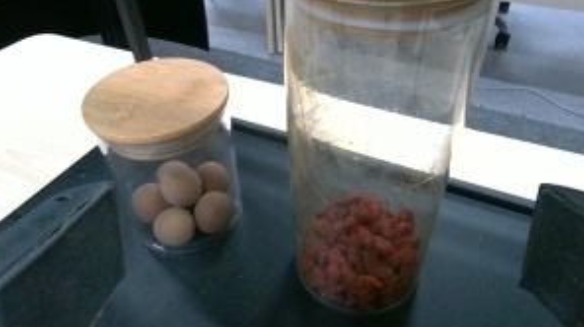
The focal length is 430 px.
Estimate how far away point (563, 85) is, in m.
1.509
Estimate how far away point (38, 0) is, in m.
1.211
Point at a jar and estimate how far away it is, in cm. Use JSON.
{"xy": [152, 107], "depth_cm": 19.1}
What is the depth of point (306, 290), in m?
0.218
